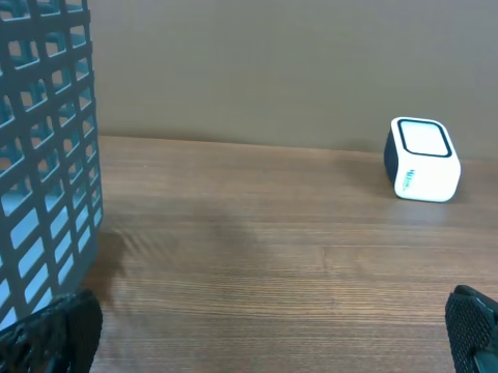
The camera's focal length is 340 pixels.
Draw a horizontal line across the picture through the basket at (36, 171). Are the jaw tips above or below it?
Below

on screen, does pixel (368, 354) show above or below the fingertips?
Below

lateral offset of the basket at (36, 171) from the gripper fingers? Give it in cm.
Left by 14.4 centimetres

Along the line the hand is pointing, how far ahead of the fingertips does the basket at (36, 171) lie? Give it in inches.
4.5 inches

